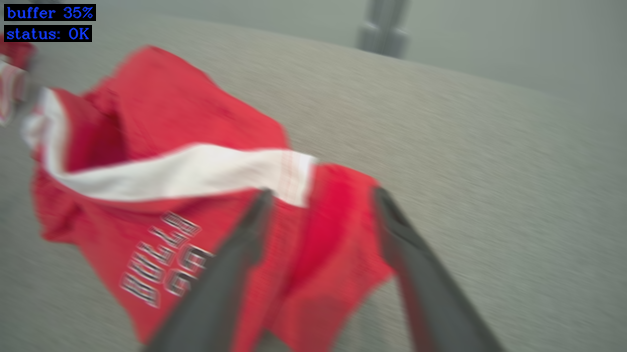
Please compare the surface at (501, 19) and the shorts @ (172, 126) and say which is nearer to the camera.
The shorts @ (172, 126).

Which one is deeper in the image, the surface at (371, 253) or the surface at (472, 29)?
The surface at (472, 29).

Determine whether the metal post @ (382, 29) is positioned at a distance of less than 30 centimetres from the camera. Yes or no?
No.

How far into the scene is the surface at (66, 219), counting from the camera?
Approx. 17.5 centimetres.

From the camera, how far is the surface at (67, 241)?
Approx. 17.4 centimetres.

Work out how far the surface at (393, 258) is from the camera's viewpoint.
Approx. 8.2 centimetres.

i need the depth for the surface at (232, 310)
Approx. 6.6 centimetres.

